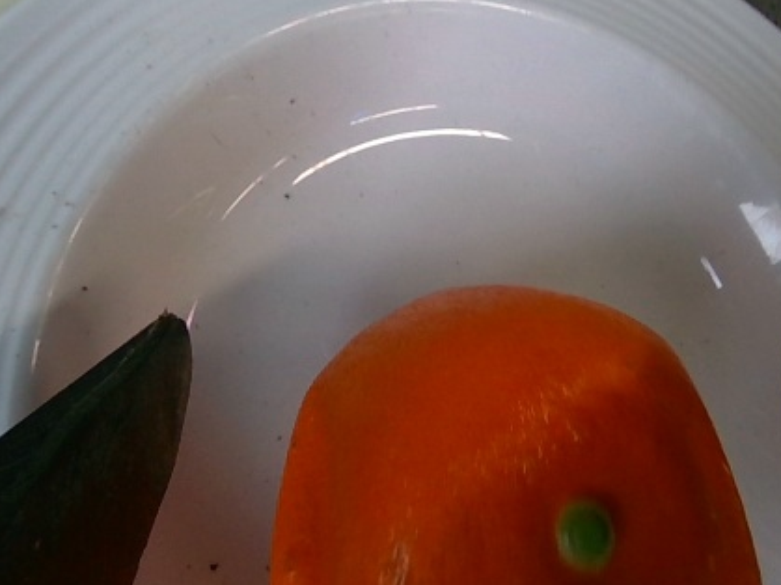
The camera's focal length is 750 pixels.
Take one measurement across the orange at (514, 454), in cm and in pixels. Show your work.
Physical size ≈ 5.7 cm
Endpoints: (287, 454), (724, 454)
Size in pixels = 724 - 287 = 437 px
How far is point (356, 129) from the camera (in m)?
0.157
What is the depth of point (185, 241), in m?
0.135
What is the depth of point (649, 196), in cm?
16.7
